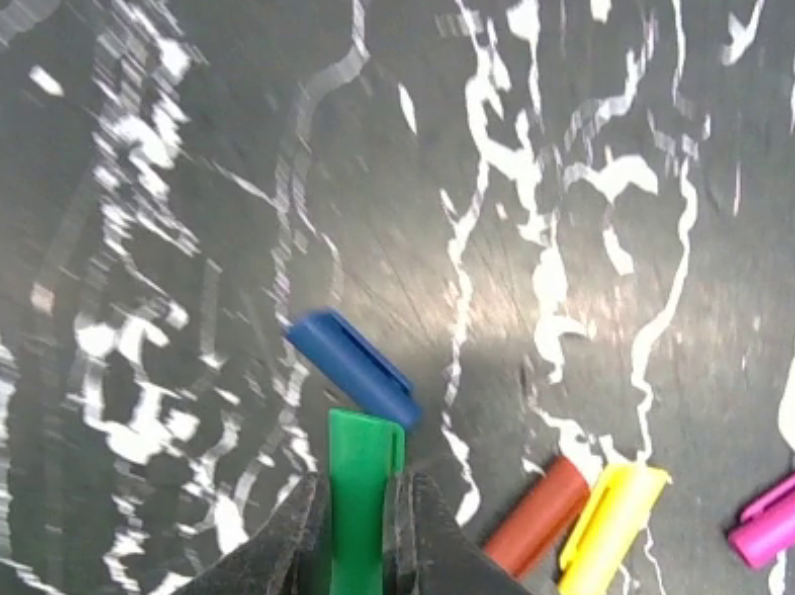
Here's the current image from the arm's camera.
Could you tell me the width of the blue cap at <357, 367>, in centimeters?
I'd say 1.5 cm.
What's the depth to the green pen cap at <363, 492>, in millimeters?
143 mm from the camera.
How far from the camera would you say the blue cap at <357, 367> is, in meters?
Roughly 0.211 m from the viewpoint.
